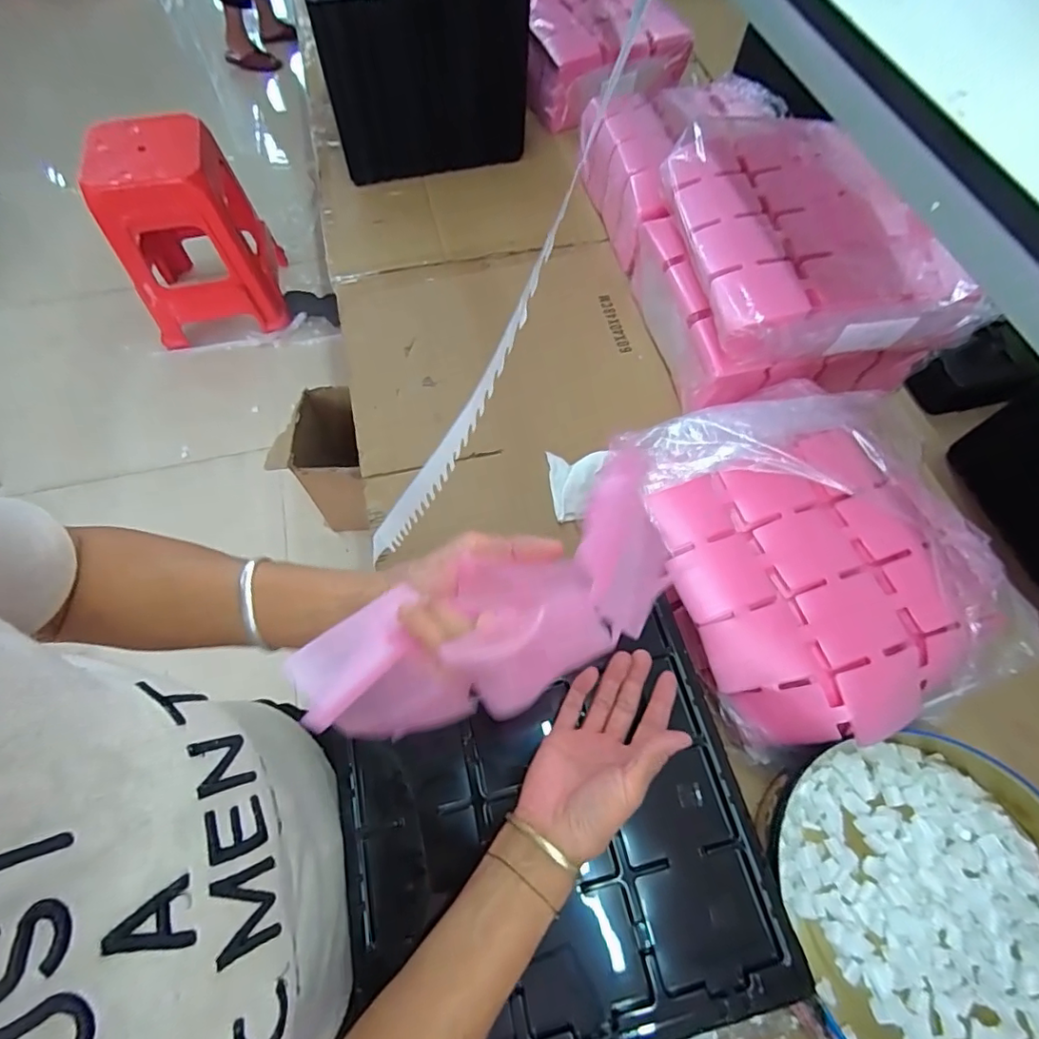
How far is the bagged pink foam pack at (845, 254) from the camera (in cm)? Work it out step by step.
Edge pixels: (701, 286), (980, 288)
True size ≈ 35.6 cm
Size in the image = √((980 − 701)² + (288 − 286)²) = 279 px
Focal length ≈ 540 px
Distance = focal length × true size / size in the image = 540 × 35.6 / 279 = 68.9 cm
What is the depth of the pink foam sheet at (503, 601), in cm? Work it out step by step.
Edge pixels: (308, 729), (650, 517)
True size ≈ 25.8 cm
Size in the image = √((650 − 308)² + (729 − 517)²) = 402 px
Distance = focal length × true size / size in the image = 540 × 25.8 / 402 = 34.7 cm
